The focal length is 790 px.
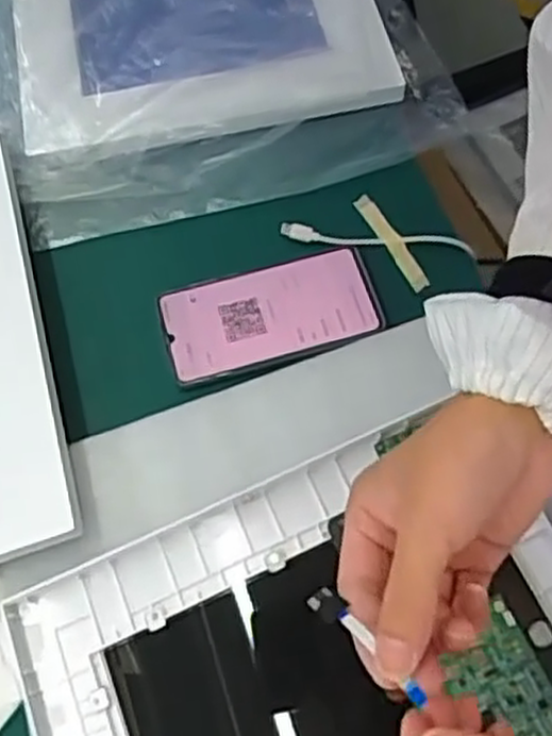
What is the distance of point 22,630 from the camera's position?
18.53 inches

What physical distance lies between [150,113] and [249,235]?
11.7 centimetres

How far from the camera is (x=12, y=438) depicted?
19.46 inches

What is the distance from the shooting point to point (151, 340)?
1.925 ft

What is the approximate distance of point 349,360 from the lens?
0.54 m

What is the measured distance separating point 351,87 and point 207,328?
0.725ft

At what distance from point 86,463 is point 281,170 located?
0.26 meters

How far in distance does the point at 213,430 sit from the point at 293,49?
0.30 m

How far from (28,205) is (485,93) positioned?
38.03 inches

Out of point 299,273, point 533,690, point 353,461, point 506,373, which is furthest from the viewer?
point 299,273

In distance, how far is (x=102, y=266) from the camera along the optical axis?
1.908 feet

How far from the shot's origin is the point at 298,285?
562 millimetres

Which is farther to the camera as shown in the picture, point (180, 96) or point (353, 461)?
point (180, 96)

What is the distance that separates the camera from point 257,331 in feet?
1.79

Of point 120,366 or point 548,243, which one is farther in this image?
point 120,366

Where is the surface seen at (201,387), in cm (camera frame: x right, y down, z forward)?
(-4.9, 1.2, 53.1)

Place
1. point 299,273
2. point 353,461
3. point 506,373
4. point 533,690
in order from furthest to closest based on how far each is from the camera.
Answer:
point 299,273, point 353,461, point 533,690, point 506,373

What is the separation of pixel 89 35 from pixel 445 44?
52.18 inches

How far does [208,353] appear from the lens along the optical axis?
0.54 metres

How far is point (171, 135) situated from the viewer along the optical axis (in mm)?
584

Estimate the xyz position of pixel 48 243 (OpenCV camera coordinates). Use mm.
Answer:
(-168, -92, 574)

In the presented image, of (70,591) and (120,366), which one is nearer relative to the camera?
(70,591)

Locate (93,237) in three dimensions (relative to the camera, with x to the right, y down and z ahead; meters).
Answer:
(-0.136, -0.097, 0.579)
